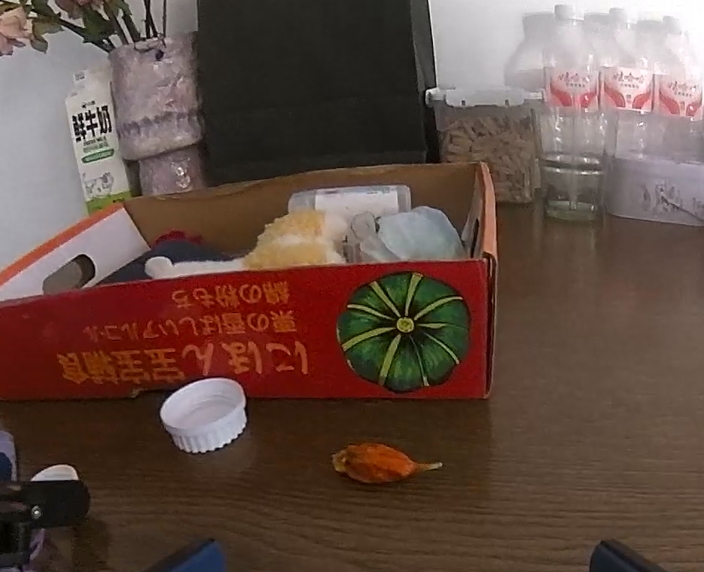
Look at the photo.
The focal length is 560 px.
Depth of the black paper bag at 315,49 from the viewer? Roughly is fine.
Around 57 centimetres.

How much distance separates the camera from the milk carton at 96,143? Roughly is fine.
Around 69 centimetres.

Which is further into the scene, the flower vase at 156,94 or the bud at 382,463?
The flower vase.

Depth-wise, the spot at 181,426 or the spot at 385,555: which comes first?
The spot at 385,555.

Does the spot at 546,494 lie beyond 10 centimetres of the camera?
Yes.

The milk carton at 96,143 from the bud at 382,463, distance? Roughly is fine.
Around 66 centimetres.

